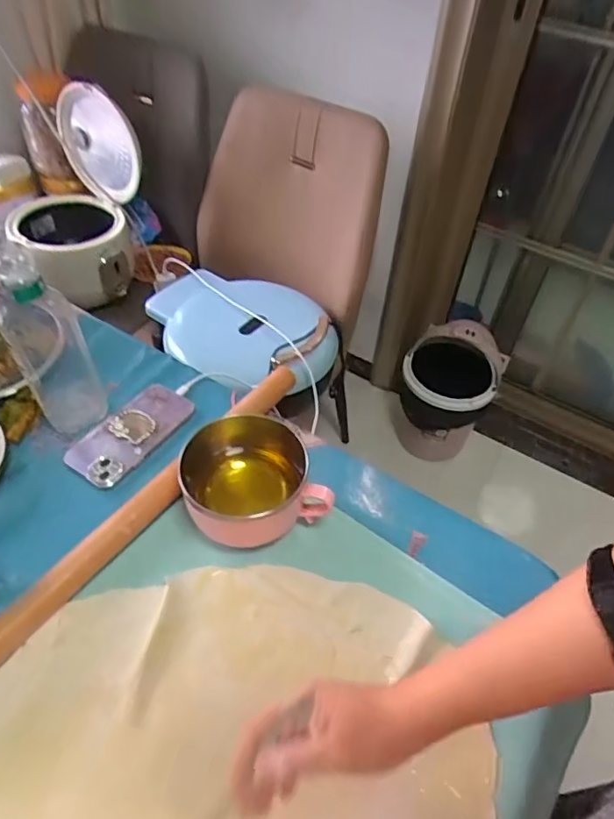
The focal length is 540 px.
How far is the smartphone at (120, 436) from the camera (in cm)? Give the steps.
Edges: (79, 475), (177, 393)
Actual size across the view ~ 16.5 cm
Size in pixels = sqrt((177 - 79)**2 + (475 - 393)**2) = 128 px
Distance from the camera = focal length * actual size / size in pixels = 540 * 16.5 / 128 = 69.6 cm
